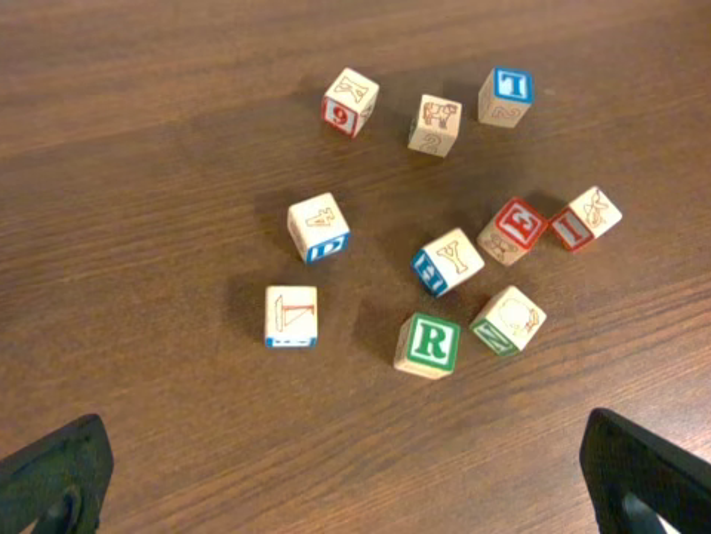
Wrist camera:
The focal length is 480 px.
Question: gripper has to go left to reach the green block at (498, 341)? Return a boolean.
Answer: False

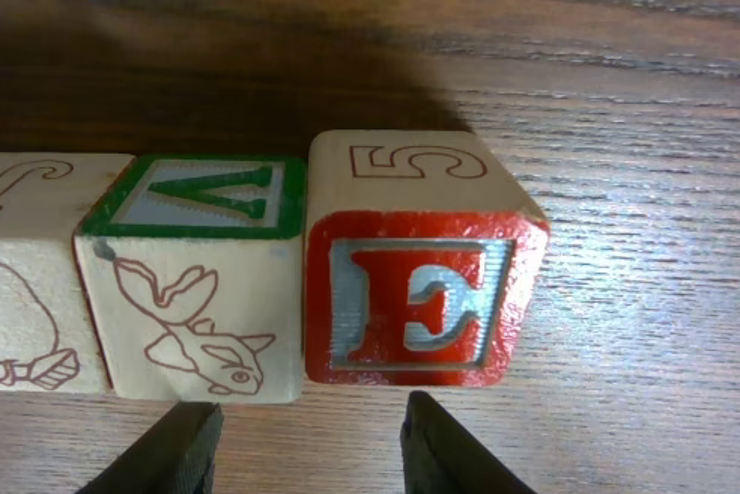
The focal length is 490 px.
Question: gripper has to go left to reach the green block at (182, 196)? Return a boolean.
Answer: True

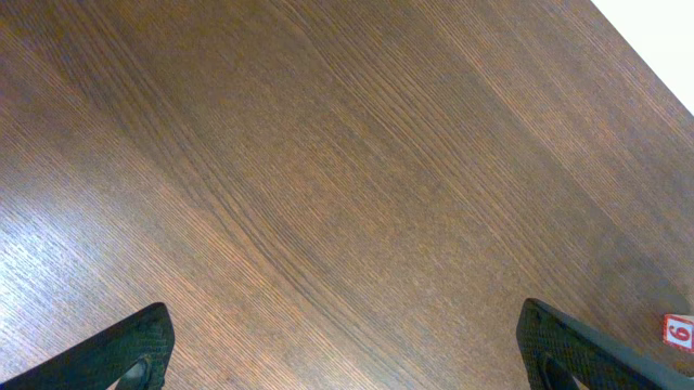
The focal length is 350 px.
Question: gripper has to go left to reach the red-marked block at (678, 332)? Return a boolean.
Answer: False

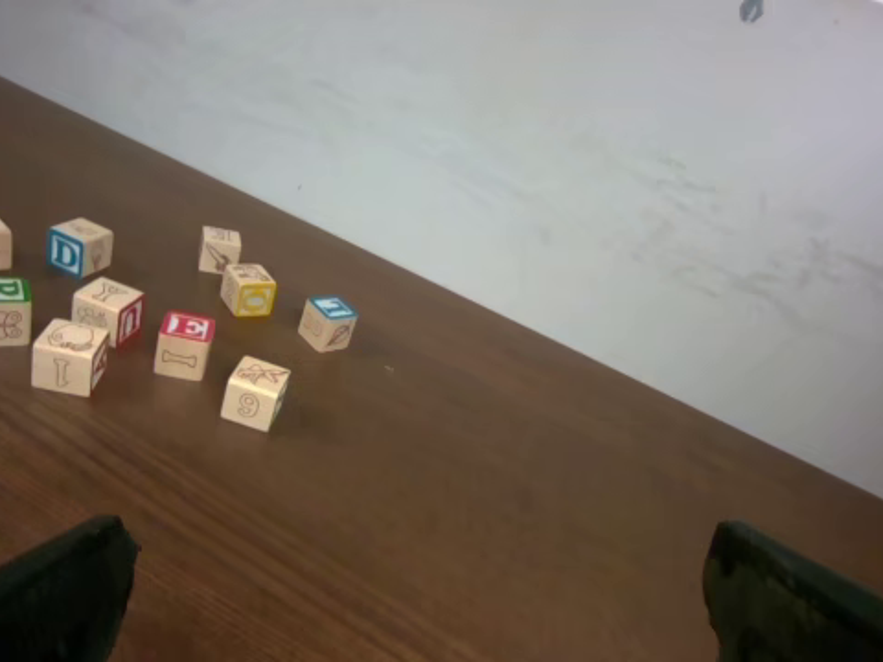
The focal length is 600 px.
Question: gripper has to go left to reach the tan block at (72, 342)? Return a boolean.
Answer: True

